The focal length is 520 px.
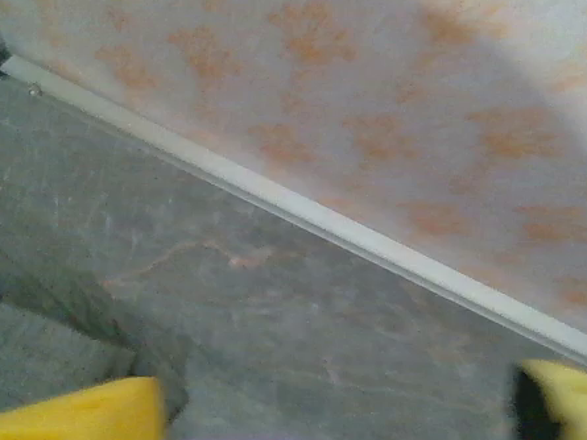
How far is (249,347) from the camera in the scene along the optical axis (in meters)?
0.396

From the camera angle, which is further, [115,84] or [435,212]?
[115,84]

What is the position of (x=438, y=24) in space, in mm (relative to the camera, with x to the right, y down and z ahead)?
(79, -107, 273)

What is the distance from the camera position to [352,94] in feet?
1.136

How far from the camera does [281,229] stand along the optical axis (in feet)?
1.442

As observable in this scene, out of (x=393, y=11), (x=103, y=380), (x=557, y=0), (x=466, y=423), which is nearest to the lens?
(x=557, y=0)

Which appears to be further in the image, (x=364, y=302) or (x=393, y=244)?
(x=393, y=244)

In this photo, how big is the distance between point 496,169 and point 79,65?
35.9 cm

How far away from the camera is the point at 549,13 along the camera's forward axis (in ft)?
0.791

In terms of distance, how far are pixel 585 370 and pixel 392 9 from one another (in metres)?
0.353

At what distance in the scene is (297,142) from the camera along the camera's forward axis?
41.7 centimetres

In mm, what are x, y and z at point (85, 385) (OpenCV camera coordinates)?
(-118, 94, 304)

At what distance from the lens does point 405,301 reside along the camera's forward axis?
432 mm

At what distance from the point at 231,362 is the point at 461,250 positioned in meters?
0.213

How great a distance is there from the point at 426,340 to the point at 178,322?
19.7 centimetres

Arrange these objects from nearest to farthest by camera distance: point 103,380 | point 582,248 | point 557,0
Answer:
point 557,0
point 103,380
point 582,248

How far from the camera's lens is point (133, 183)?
43.3 centimetres

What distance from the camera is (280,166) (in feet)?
1.487

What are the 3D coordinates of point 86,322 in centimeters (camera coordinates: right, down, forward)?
(-14.8, 7.3, 38.3)

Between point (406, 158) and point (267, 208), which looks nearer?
point (406, 158)

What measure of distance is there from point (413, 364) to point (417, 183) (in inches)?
5.64

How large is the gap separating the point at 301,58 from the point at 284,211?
0.151 m

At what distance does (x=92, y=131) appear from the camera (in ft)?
1.467
